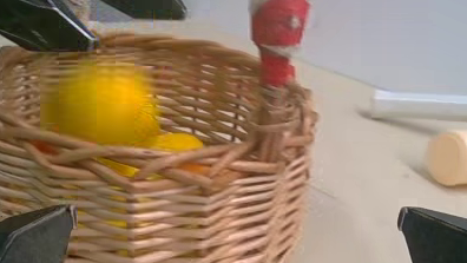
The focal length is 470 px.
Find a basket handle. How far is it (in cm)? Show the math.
Position in the image: (278, 8)
Opposite edges: (252, 38), (301, 38)
Span in pixels = 301 - 252 = 49 px
Actual span ≈ 1.8 cm
Distance from the camera = focal length × actual span / span in pixels = 470 × 1.8 / 49 = 17.3 cm
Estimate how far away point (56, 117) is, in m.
0.267
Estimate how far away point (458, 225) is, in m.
0.081
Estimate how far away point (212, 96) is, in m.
0.340
